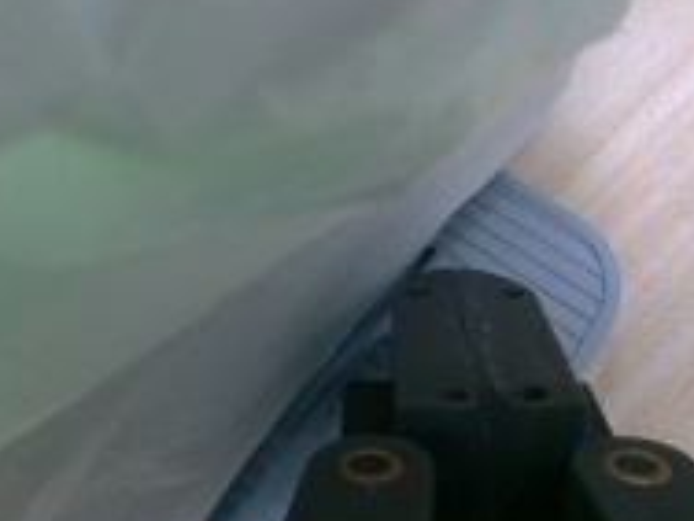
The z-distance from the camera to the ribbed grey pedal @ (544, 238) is 0.12 metres.
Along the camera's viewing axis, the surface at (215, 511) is 0.11 metres out.
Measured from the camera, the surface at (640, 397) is 0.11 metres away.
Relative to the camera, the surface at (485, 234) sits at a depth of 0.11 metres.
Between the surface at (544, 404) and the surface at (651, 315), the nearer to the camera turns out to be the surface at (544, 404).
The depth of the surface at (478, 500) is 0.08 metres.
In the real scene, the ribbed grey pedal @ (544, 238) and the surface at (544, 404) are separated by 0.05 metres, point to point.
